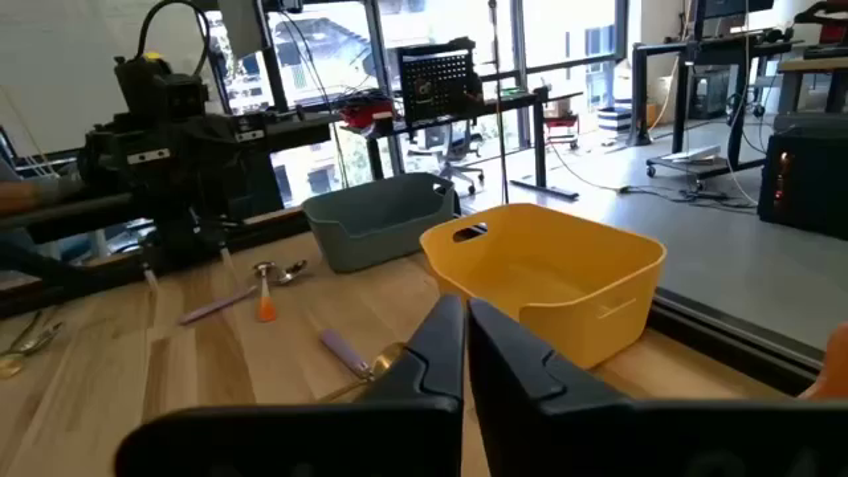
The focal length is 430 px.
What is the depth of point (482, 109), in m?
2.599
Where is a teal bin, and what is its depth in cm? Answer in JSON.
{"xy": [372, 217], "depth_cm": 68.6}
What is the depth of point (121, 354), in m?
0.455
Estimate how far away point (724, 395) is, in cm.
29.5
